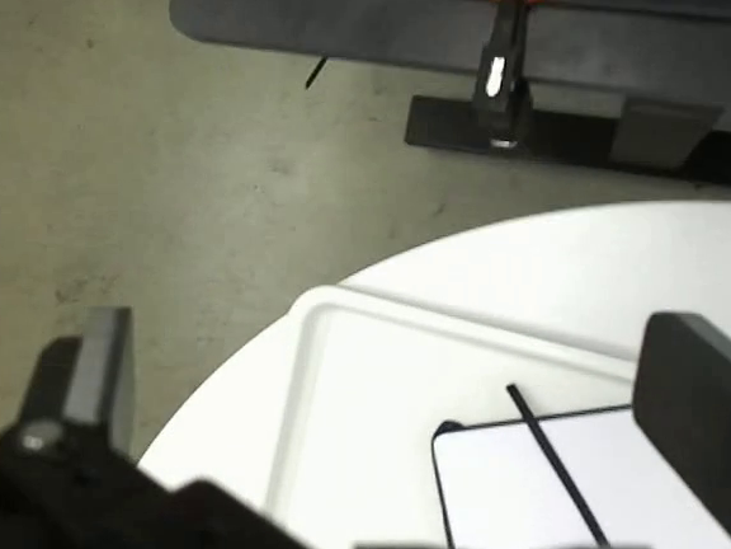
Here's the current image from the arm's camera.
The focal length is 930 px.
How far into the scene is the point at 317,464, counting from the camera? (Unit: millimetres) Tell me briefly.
Looking through the camera, the point at 317,464 is about 701 mm away.
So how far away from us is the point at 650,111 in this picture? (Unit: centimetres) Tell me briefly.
The depth of the point at 650,111 is 53.5 cm.
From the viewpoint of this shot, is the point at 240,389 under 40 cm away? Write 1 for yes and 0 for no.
0
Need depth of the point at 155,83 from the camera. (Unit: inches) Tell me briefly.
From the lens, the point at 155,83 is about 64.3 in away.
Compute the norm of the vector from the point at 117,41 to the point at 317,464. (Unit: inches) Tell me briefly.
distance from the point at 117,41 to the point at 317,464 is roughly 46.5 in
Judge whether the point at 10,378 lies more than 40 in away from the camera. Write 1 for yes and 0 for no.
1
